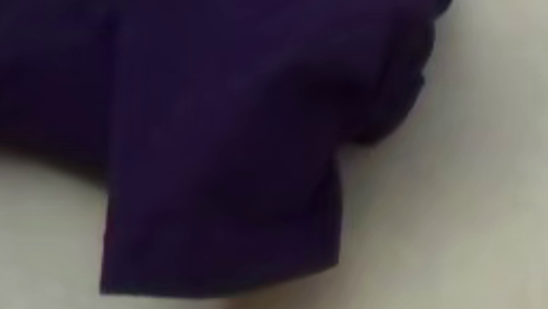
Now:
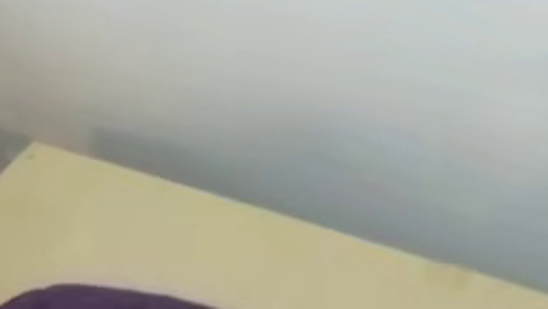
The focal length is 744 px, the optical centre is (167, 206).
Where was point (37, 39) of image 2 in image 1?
out of view
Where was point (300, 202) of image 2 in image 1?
out of view
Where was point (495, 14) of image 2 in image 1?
out of view
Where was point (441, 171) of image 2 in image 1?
out of view
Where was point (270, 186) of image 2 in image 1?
out of view
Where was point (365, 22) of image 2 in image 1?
out of view
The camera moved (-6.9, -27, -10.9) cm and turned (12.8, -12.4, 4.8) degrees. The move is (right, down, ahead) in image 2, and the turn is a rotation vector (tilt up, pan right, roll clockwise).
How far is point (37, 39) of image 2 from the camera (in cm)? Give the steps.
Same point in image 1: out of view, so can't triangulate
Estimated depth ≈ 109.1 cm
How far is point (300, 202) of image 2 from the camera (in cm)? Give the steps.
Same point in image 1: out of view, so can't triangulate
Estimated depth ≈ 94.3 cm
